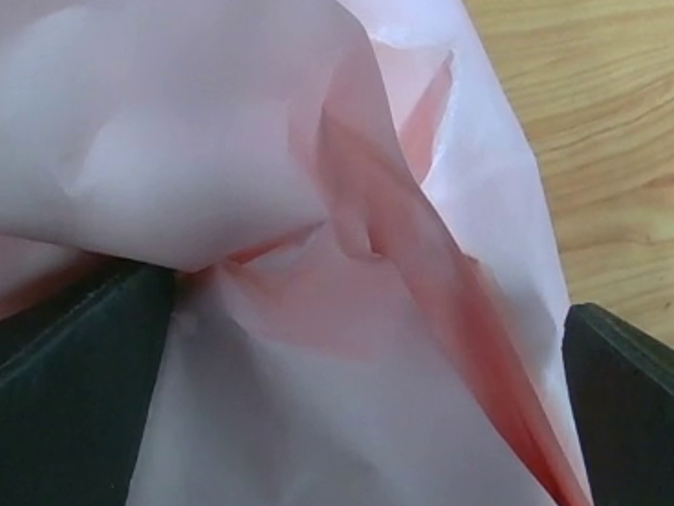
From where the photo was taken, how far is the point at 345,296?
0.458ft

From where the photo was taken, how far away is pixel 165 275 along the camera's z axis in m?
0.14

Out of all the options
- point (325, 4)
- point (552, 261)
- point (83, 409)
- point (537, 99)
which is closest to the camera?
point (83, 409)

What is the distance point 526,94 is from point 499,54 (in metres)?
0.01

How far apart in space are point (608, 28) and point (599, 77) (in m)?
0.01

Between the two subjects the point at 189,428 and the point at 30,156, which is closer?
the point at 30,156

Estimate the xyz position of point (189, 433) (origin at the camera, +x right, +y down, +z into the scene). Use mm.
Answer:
(-25, 31, 140)

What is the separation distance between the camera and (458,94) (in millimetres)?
146

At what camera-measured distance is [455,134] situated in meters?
0.15

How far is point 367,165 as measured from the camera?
137mm

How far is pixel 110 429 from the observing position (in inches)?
4.82

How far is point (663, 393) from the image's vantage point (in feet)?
0.33

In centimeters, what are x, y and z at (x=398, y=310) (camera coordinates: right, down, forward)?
(1.1, 1.0, 14.1)

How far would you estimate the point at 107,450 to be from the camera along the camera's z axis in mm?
120

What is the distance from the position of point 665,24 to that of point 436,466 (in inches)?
6.16

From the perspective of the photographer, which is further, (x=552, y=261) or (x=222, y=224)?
(x=552, y=261)

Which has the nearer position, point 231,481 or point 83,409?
point 83,409

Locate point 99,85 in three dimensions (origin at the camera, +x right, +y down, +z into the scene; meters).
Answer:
(-0.035, -0.025, 0.118)

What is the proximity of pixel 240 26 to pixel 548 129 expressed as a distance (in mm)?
110

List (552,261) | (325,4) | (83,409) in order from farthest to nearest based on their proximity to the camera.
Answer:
(552,261) > (325,4) > (83,409)

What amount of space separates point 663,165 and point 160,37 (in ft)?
0.53

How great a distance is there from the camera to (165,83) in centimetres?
12.2

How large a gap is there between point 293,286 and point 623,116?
5.05 inches
